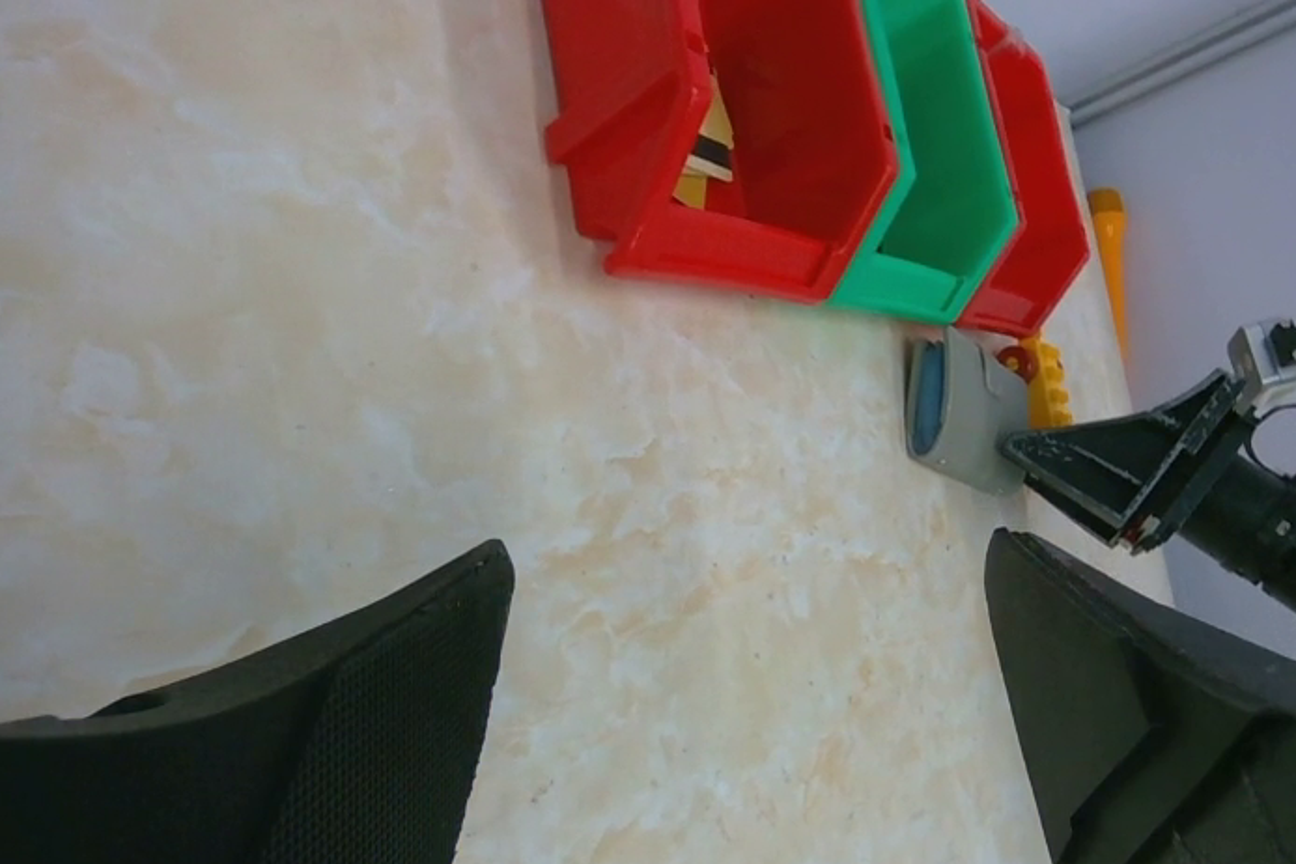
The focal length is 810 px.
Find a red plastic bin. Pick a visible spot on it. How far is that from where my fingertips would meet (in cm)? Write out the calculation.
Where the fingertips would meet: at (760, 553), depth ≈ 14.9 cm
Red plastic bin: at (628, 122), depth ≈ 26.9 cm
Ahead = object depth - fingertip depth = 26.9 - 14.9 = 12.0 cm
Right of the fingertips ≈ -4.4 cm
Down from the fingertips ≈ -12.8 cm
Distance = √(ahead² + right² + down²) = √(12.0² + (-4.4)² + (-12.8)²) = 18.1 cm
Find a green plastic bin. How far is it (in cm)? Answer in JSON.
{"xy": [942, 232], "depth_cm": 44.5}
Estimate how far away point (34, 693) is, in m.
0.164
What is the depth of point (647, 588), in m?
0.290
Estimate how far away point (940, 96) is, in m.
0.442
